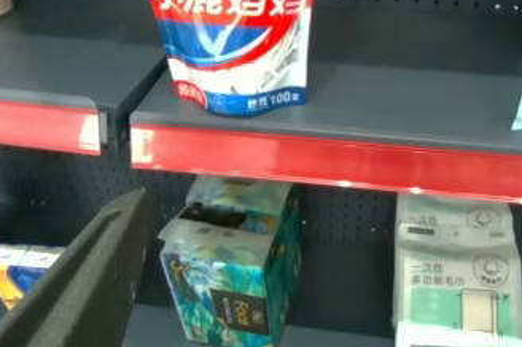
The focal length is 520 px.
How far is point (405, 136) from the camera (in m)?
0.434
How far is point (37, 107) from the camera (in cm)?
45.1
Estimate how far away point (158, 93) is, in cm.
48.2
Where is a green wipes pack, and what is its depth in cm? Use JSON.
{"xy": [457, 300], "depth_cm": 69.3}
